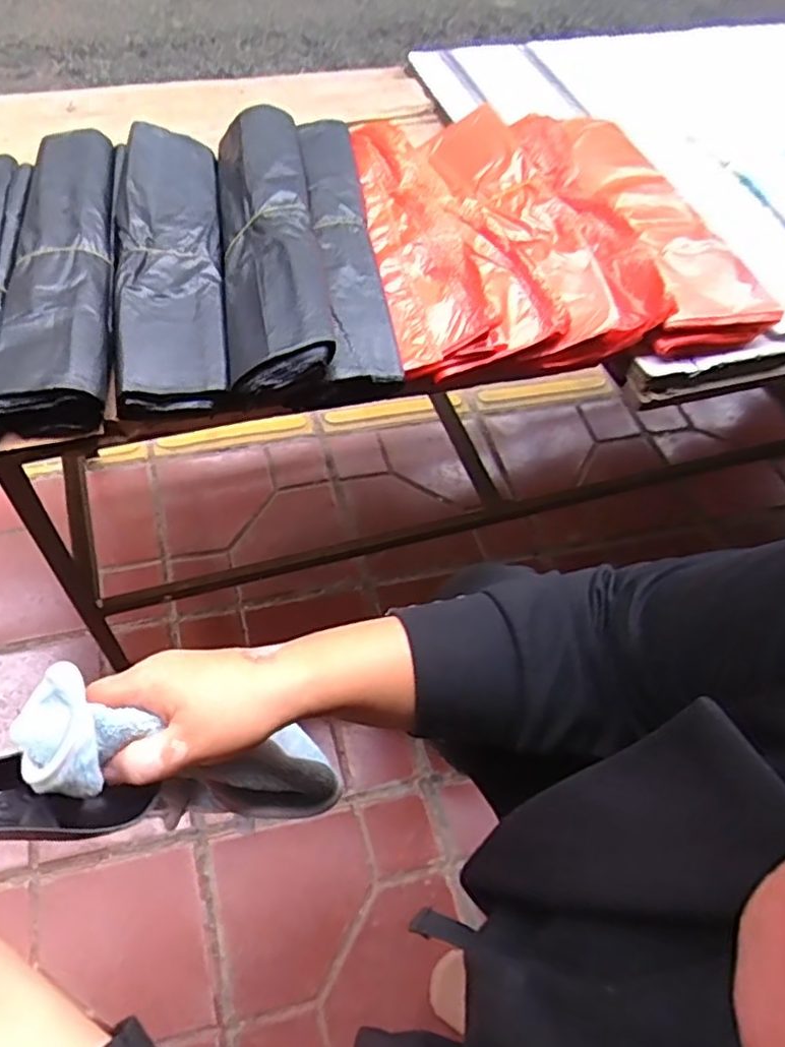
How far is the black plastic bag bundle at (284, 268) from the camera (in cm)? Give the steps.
Opposite edges: (266, 105), (284, 389)
True size ≈ 24.4 cm
Apparent size = sqrt((284 - 266)^2 + (389 - 105)^2) = 285 px
Focal length ≈ 650 px
Depth = focal length * true size / apparent size = 650 * 24.4 / 285 = 55.6 cm
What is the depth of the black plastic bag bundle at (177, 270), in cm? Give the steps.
Opposite edges: (169, 130), (167, 415)
True size ≈ 25.1 cm
Apparent size = sqrt((169 - 167)^2 + (415 - 130)^2) = 285 px
Depth = focal length * true size / apparent size = 650 * 25.1 / 285 = 57.2 cm
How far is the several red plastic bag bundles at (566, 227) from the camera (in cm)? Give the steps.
Opposite edges: (400, 354), (780, 308)
True size ≈ 36.5 cm
Apparent size = sqrt((780 - 400)^2 + (354 - 308)^2) = 383 px
Depth = focal length * true size / apparent size = 650 * 36.5 / 383 = 61.9 cm
